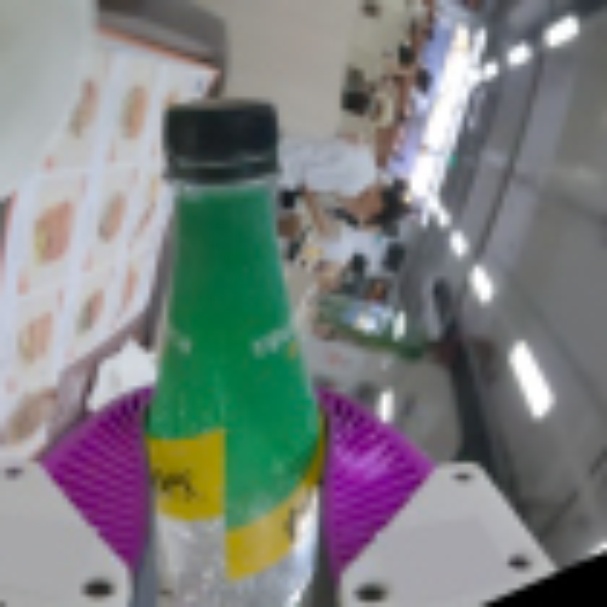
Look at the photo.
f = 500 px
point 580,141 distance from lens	492.9 centimetres
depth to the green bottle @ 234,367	10.6 centimetres
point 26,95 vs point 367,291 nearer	point 26,95
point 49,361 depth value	36.1 centimetres
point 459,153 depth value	727.6 centimetres
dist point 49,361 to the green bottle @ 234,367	31.6 centimetres
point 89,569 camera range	6.9 centimetres
